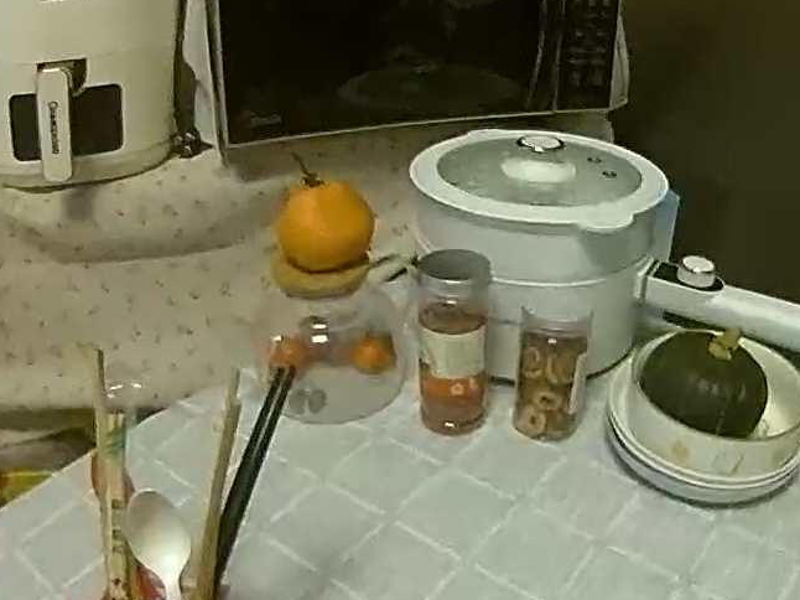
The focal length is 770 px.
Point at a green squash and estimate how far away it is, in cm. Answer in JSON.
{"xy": [704, 379], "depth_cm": 56.1}
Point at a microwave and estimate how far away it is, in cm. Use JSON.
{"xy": [353, 10], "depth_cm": 67.7}
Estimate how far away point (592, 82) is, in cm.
83.0
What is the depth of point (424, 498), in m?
0.58
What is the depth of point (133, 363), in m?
0.79
